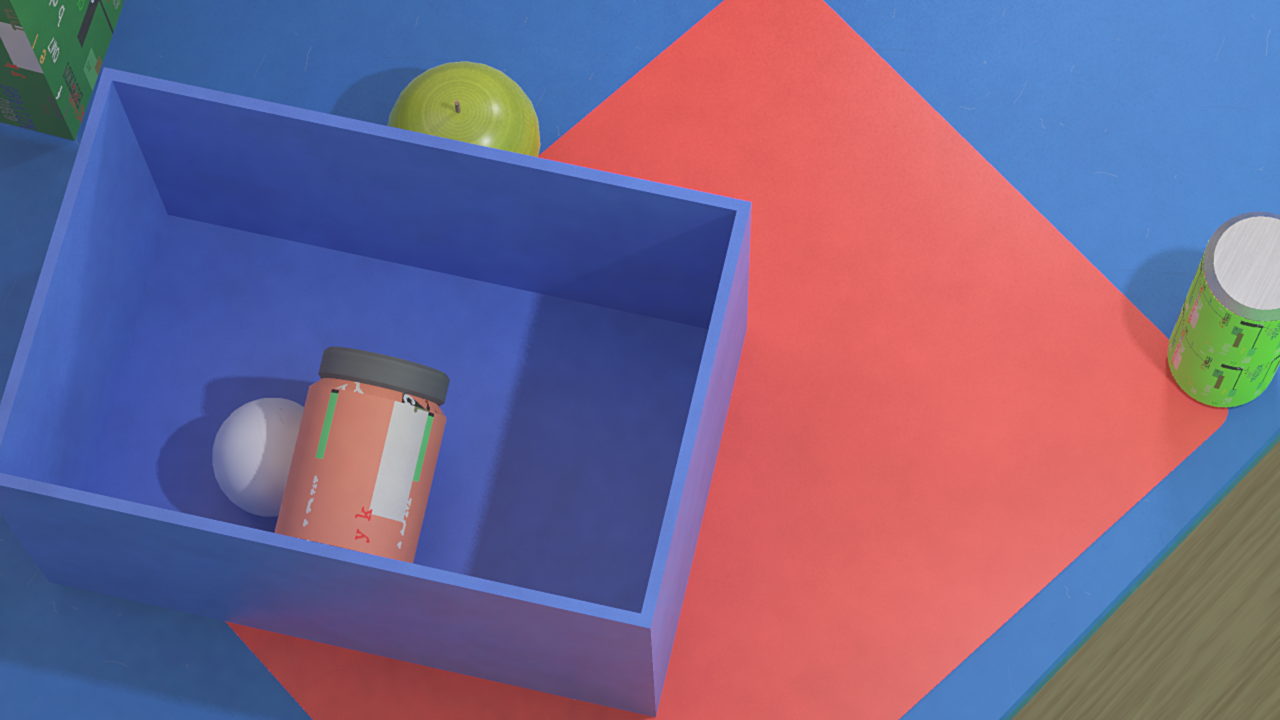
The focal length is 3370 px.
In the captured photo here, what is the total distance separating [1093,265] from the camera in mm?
1668

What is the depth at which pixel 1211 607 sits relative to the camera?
7.835 feet

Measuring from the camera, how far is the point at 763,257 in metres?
1.672

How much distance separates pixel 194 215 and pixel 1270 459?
101.8cm

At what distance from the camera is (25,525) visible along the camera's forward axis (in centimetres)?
152.4

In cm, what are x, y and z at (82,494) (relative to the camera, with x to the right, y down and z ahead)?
(-24.2, 5.8, 146.1)

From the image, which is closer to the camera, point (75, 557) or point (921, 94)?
point (75, 557)

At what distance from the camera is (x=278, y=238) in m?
1.676

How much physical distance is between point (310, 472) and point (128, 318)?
0.160m

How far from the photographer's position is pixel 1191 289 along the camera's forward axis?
5.140ft

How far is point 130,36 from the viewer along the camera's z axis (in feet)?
5.637

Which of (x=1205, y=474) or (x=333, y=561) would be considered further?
(x=1205, y=474)

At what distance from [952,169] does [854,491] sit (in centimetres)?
17.6

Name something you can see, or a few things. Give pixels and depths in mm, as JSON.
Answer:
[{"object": "can", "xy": [1231, 315], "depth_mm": 1524}]

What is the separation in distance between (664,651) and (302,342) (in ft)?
0.818

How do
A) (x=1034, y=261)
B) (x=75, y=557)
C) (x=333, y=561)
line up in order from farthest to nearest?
(x=1034, y=261)
(x=75, y=557)
(x=333, y=561)

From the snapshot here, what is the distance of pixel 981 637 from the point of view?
160.7 centimetres

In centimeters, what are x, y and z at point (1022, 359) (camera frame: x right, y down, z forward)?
(18.7, 0.0, 165.2)
